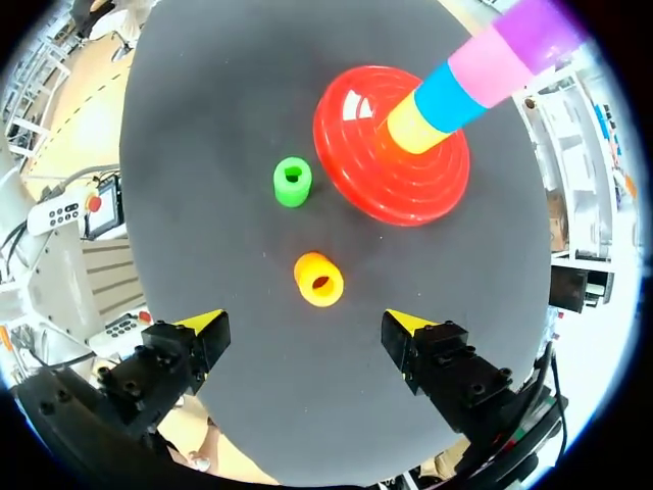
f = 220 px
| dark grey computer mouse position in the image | No dark grey computer mouse in view |
| the surface at (x=179, y=265) distance to camera | 0.171 metres |
